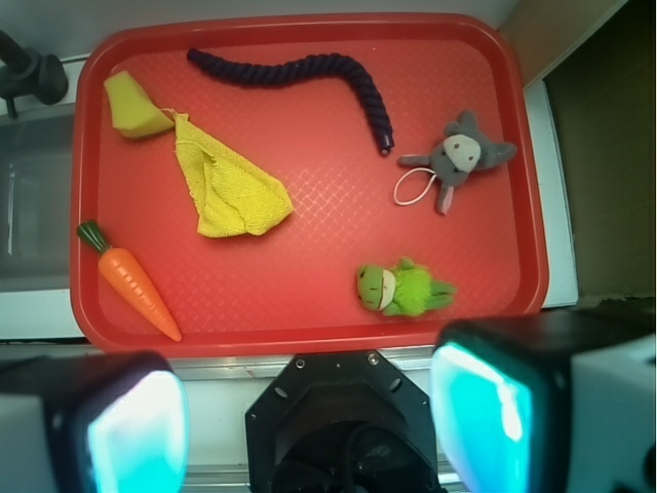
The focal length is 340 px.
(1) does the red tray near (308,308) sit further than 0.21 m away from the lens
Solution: yes
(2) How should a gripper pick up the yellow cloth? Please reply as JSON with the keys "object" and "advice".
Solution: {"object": "yellow cloth", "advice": "Pinch a raised fold and lift slowly so the fabric doesn't slip."}
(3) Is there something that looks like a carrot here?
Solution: Yes, there is an orange carrot with a green top.
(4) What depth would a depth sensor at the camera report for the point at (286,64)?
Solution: 0.301 m
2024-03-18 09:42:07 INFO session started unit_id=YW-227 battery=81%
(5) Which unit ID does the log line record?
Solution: The log line records unit ID YW-227.
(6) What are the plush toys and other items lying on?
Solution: A red plastic tray
